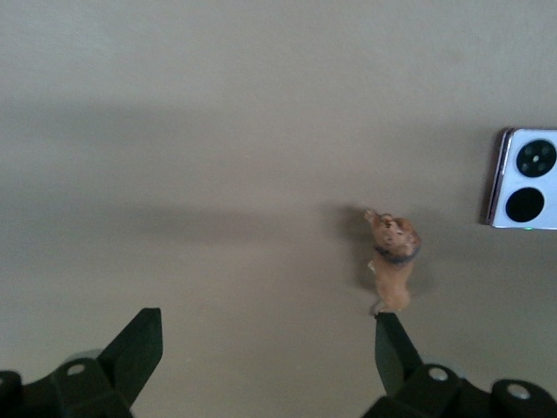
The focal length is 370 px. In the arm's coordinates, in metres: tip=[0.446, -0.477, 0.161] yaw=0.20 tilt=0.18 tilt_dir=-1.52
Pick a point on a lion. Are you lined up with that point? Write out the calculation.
Lion: at (394, 260)
Spot straight below the gripper: (285, 216)
Gap right in the picture ≈ 0.084 m
Gap up in the picture ≈ -0.017 m
Picture right, in the arm's axes = (cos(yaw), sin(yaw)) = (cos(0.20), sin(0.20)) = (0.980, 0.199)
Picture up, in the arm's axes = (-sin(yaw), cos(yaw)) = (-0.199, 0.980)
Move = gap right × picture right + gap up × picture up = 0.084 × (0.980, 0.199) + (-0.017) × (-0.199, 0.980) = (0.086, 0.000) m
Target = tip + move = (0.446, -0.477) + (0.086, 0.000) = (0.532, -0.477) m
Length of the move = √(0.086² + 0.000²) = 0.086 m
Lined up (within 0.02 m)? 0.086 ≥ 0.02, so no
